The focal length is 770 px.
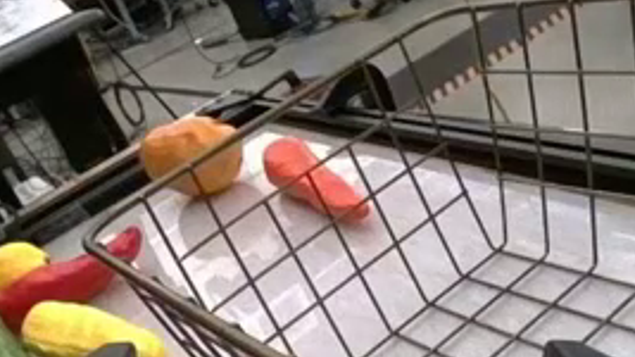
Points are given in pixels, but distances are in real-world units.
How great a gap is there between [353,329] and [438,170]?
16.9cm

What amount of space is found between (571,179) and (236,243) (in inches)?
9.23

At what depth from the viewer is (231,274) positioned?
52.0cm

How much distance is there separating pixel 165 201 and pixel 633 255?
0.43 metres

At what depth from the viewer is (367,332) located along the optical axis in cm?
40.1

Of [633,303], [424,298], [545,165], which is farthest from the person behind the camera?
[545,165]

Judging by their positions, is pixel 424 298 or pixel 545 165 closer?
pixel 424 298

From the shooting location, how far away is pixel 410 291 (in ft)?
1.38

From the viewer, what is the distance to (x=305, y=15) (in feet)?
15.13

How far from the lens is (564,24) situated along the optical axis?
3.30 meters

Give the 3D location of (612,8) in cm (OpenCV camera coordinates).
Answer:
(119.6, -68.6, 329.9)

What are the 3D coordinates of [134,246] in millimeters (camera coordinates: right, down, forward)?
(-140, 52, 577)

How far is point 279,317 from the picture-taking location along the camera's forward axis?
0.45 metres

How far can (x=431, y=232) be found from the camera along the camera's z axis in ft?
1.53

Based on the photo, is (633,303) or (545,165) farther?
(545,165)

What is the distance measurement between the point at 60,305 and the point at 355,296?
0.20 metres

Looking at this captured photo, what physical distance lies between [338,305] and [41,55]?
2.583ft

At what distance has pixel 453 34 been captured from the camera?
367.4 cm

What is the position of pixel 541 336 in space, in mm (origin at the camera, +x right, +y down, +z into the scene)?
(100, 72, 350)

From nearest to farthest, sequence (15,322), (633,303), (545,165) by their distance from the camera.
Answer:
(633,303) → (545,165) → (15,322)

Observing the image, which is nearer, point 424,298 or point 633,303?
point 633,303

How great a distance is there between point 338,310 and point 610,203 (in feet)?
0.51

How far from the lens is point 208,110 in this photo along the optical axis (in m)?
0.83
